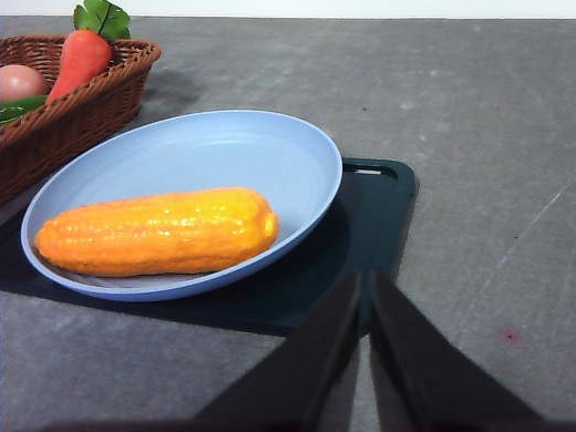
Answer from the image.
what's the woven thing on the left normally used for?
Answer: it's a basket, normally used for holding or carrying things like fruit and vegetables.
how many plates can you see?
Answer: there is one plate.
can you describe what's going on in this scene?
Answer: a light blue plate holding a yellow-orange corn cob rests on a flat black tray on a grey surface. to the left is a brown woven basket with a red-orange carrot and other produce-like items in it. dark gripper fingers poke in from the bottom of the view.
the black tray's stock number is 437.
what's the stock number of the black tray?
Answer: the black tray's stock number is 437.
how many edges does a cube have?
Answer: a cube has 12 edges.
Would you mind estimating how wide the corn at column 157, row 230 is?
Answer: 4.4cm
